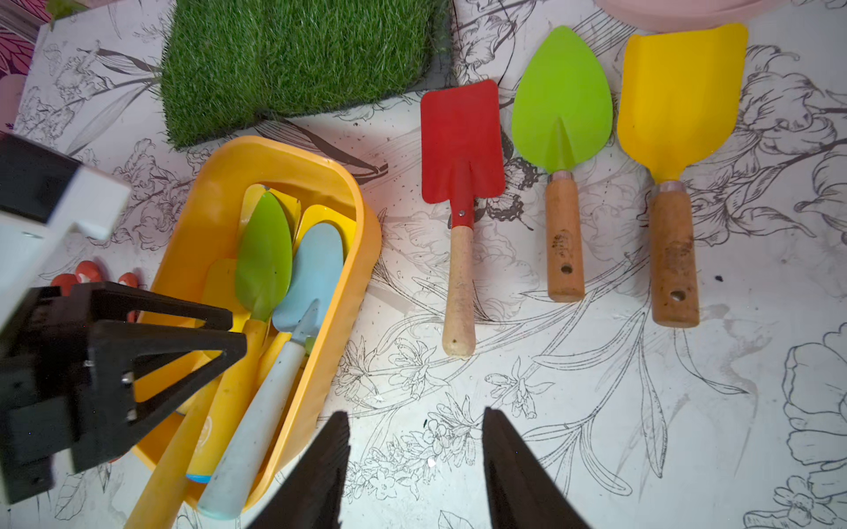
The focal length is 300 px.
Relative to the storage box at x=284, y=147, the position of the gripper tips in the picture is lower.
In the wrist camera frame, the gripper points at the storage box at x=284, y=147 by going up.
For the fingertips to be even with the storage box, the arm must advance 17.4 centimetres.
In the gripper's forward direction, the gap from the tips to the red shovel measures 19.7 centimetres.
